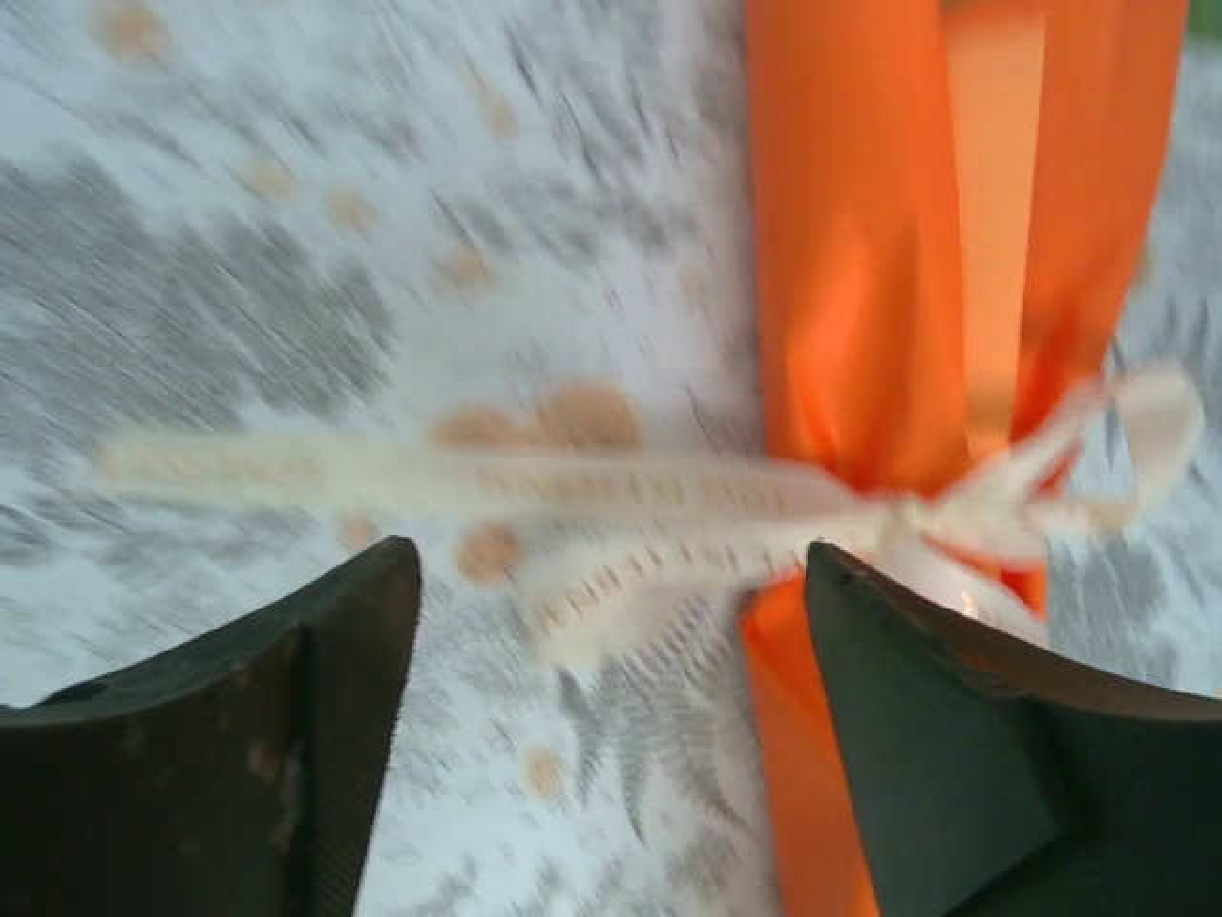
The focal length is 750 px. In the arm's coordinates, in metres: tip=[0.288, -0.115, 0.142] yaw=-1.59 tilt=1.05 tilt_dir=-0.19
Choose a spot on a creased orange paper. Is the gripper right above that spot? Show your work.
Creased orange paper: at (957, 157)
Going straight down, the gripper lands at: (511, 565)
Offset right in the picture: about 0.149 m
Offset up in the picture: about 0.147 m
Picture right, in the arm's axes = (cos(yaw), sin(yaw)) = (cos(-1.59), sin(-1.59)) = (-0.019, -1.000)
Picture up, in the arm's axes = (-sin(yaw), cos(yaw)) = (1.000, -0.019)
Move = offset right * picture right + offset up * picture up = 0.149 * (-0.019, -1.000) + 0.147 * (1.000, -0.019) = (0.144, -0.152) m
Target = tip + move = (0.288, -0.115) + (0.144, -0.152) = (0.432, -0.267) m
Distance to move = sqrt(0.144^2 + (-0.152)^2) = 0.209 m
Lined up (within 0.02 m)? 0.209 >= 0.02, so no
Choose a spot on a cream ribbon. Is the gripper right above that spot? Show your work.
Cream ribbon: at (718, 524)
Going straight down, the gripper lands at: (511, 565)
Offset right in the picture: about 0.081 m
Offset up in the picture: about 0.017 m
Picture right, in the arm's axes = (cos(yaw), sin(yaw)) = (cos(-1.59), sin(-1.59)) = (-0.019, -1.000)
Picture up, in the arm's axes = (-sin(yaw), cos(yaw)) = (1.000, -0.019)
Move = offset right * picture right + offset up * picture up = 0.081 * (-0.019, -1.000) + 0.017 * (1.000, -0.019) = (0.015, -0.081) m
Target = tip + move = (0.288, -0.115) + (0.015, -0.081) = (0.303, -0.196) m
Distance to move = sqrt(0.015^2 + (-0.081)^2) = 0.082 m
Lined up (within 0.02 m)? 0.082 >= 0.02, so no
